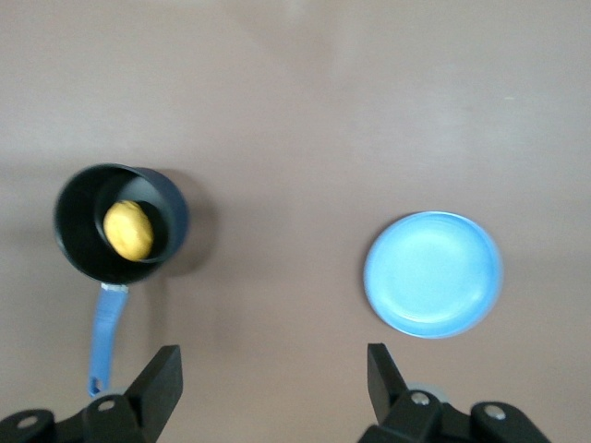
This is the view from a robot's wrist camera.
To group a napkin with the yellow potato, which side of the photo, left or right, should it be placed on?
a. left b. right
a
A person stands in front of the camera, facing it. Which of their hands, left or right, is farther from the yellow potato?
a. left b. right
a
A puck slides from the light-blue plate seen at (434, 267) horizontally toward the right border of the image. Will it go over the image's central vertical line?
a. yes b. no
b
